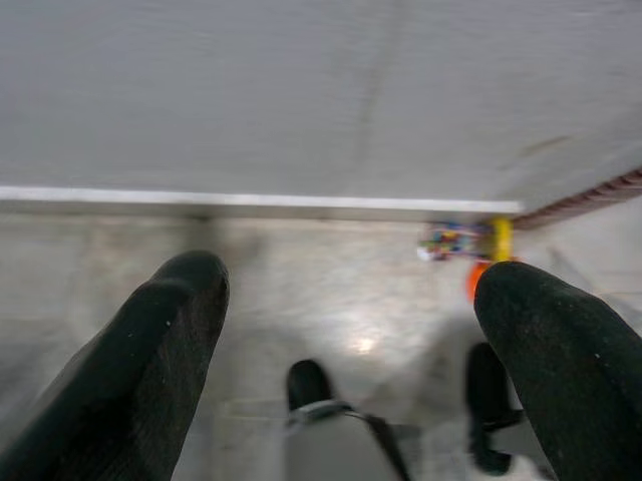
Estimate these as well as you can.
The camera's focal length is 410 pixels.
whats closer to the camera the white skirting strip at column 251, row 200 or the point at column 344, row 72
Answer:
The closer one is the point at column 344, row 72.
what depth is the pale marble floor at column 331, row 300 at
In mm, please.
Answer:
Roughly 672 millimeters.
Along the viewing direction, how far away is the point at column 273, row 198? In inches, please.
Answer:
The point at column 273, row 198 sits about 23.6 inches away.
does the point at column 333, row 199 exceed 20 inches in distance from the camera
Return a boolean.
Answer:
True
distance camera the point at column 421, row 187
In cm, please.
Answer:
Estimated at 55.1 centimeters.
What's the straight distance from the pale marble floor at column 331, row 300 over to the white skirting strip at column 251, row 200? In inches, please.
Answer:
8.2 inches or so.
